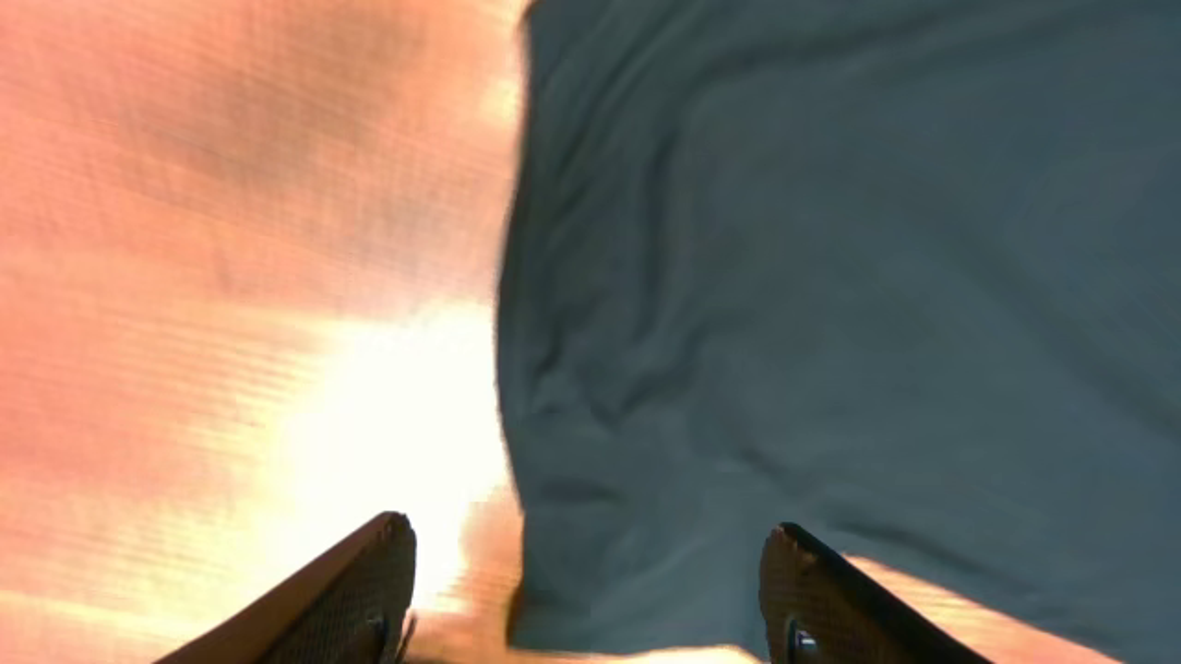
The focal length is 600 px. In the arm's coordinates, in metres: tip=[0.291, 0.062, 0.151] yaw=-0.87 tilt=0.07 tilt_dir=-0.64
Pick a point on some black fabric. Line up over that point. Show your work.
Black fabric: at (842, 275)
Where the gripper would land: (562, 247)
Gap right in the image ≈ 0.118 m
Gap up in the image ≈ -0.015 m
Image right, in the arm's axes = (cos(yaw), sin(yaw)) = (cos(-0.87), sin(-0.87)) = (0.645, -0.764)
Image up, in the arm's axes = (-sin(yaw), cos(yaw)) = (0.764, 0.645)
Move = gap right * image right + gap up * image up = 0.118 * (0.645, -0.764) + (-0.015) * (0.764, 0.645) = (0.065, -0.100) m
Target = tip + move = (0.291, 0.062) + (0.065, -0.100) = (0.356, -0.038) m
Distance to move = sqrt(0.065^2 + (-0.100)^2) = 0.119 m
Lined up already (within 0.02 m)? 0.119 >= 0.02, so no
